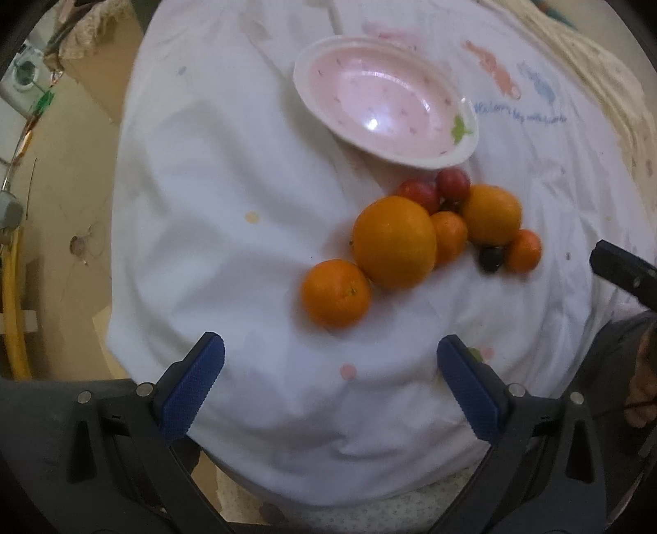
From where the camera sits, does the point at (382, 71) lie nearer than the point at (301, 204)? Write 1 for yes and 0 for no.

0

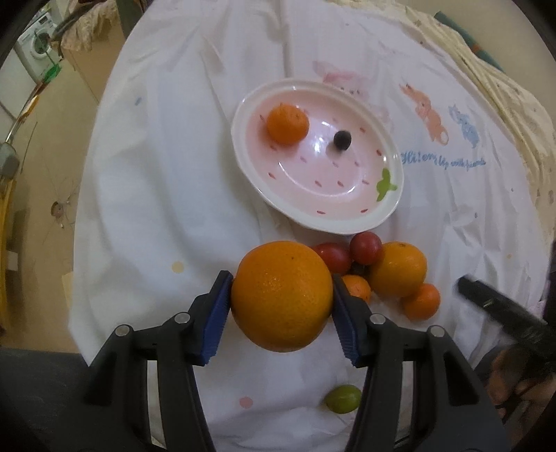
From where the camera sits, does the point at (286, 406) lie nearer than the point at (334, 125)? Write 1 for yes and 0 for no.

1

